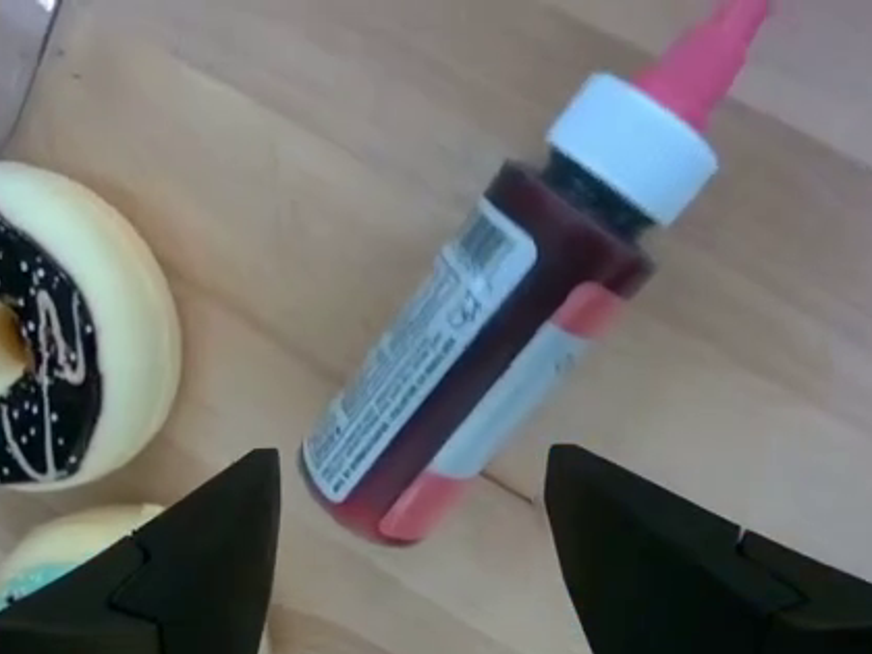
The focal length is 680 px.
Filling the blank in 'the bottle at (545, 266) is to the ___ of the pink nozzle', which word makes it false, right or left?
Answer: right
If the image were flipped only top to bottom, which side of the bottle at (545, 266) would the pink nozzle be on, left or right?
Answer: right
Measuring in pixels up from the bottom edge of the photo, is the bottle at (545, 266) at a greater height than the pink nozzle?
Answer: no
